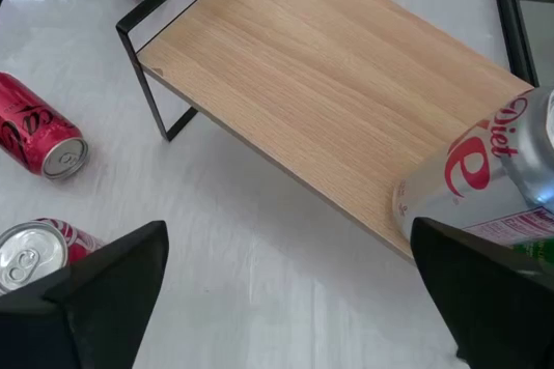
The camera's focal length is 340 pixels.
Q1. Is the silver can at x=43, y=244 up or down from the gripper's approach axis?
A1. down

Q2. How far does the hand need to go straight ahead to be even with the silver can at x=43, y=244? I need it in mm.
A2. roughly 113 millimetres

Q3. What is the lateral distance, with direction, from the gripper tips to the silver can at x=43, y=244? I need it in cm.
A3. left: 16.7 centimetres

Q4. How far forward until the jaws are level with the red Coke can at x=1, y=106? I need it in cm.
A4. roughly 23.9 centimetres

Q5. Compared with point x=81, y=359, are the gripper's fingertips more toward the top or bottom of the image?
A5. top

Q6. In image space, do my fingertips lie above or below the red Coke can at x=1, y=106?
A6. below

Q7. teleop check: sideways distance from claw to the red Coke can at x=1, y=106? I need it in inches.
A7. left: 10.5 inches

